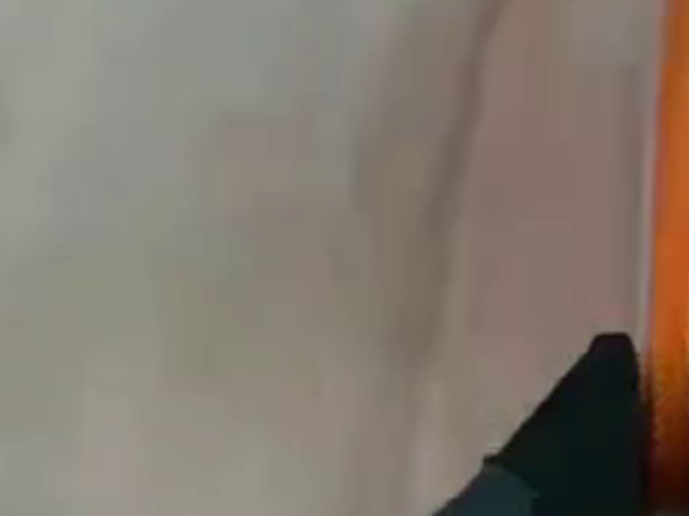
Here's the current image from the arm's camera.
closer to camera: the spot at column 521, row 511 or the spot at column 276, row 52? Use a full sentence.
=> Of the spot at column 521, row 511 and the spot at column 276, row 52, nearest the camera position is the spot at column 521, row 511.
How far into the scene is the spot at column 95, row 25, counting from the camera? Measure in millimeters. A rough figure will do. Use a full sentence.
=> In this image, the depth of the spot at column 95, row 25 is roughly 310 millimeters.
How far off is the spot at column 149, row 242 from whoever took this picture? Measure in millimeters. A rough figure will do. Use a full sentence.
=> Relative to the camera, the spot at column 149, row 242 sits at a depth of 283 millimeters.
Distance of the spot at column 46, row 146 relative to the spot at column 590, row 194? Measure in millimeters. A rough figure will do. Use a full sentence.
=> The spot at column 46, row 146 lies at a distance from the spot at column 590, row 194 of about 159 millimeters.
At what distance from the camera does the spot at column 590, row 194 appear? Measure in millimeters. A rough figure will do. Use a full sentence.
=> From the lens, the spot at column 590, row 194 is about 308 millimeters away.
